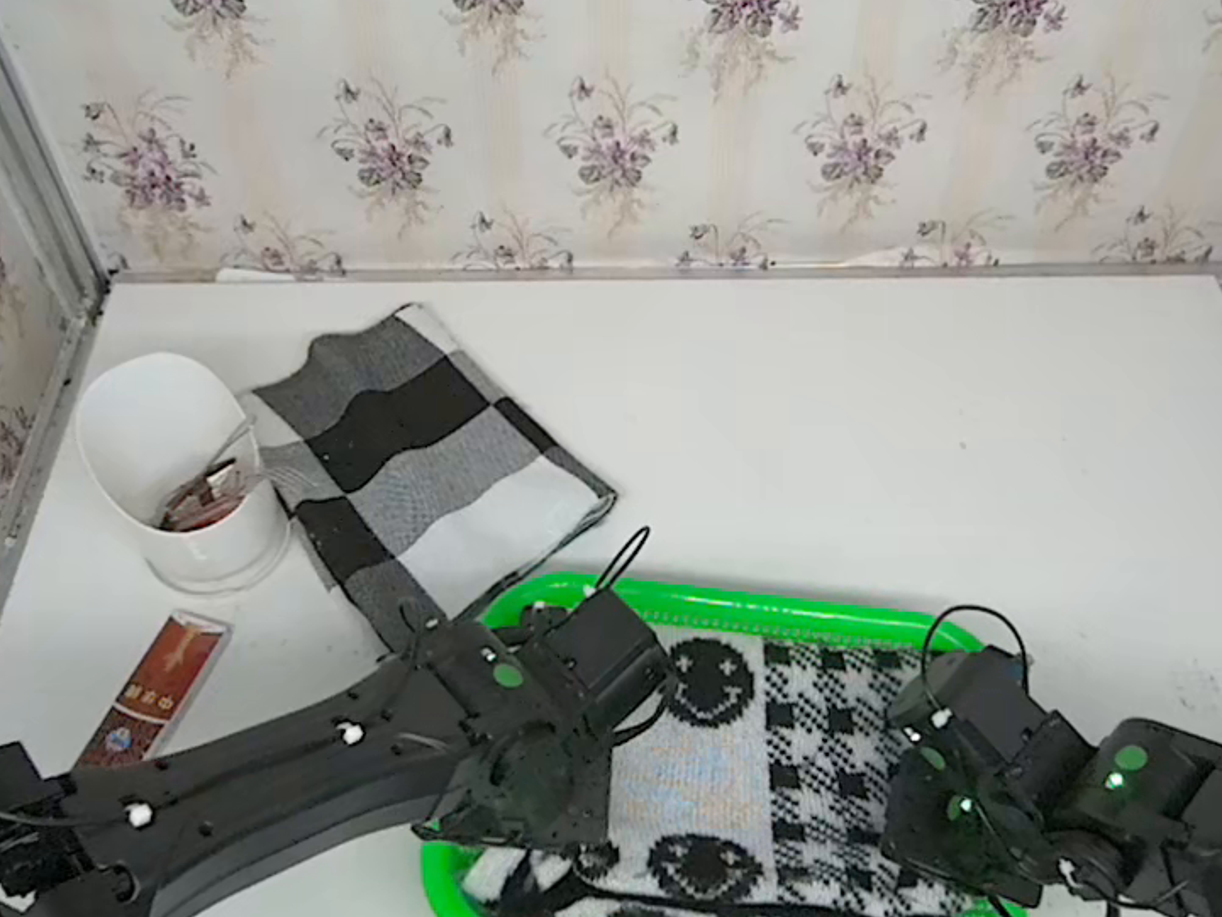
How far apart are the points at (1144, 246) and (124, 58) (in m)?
1.00
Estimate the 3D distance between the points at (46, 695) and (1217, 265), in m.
1.16
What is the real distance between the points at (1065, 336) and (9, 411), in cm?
99.7
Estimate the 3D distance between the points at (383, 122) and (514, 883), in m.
0.69
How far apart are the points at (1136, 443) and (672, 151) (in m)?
0.50
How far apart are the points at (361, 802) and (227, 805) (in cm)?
6.0
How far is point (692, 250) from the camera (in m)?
1.26
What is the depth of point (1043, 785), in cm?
63.9
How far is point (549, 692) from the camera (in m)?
0.61
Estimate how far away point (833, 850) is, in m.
0.80
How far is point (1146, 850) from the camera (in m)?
0.56
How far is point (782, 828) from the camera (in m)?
0.81
